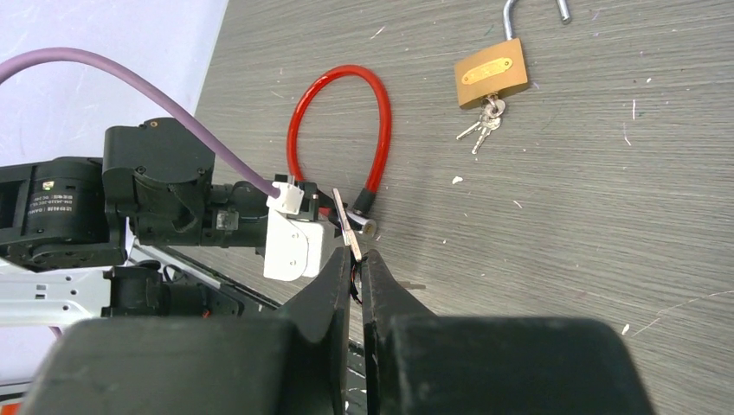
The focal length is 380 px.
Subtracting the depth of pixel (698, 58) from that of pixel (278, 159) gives twenty-seven centimetres.
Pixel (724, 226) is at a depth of twenty-five centimetres.
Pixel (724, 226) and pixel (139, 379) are thirty-four centimetres apart.
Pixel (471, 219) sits thirty-six centimetres from the camera.
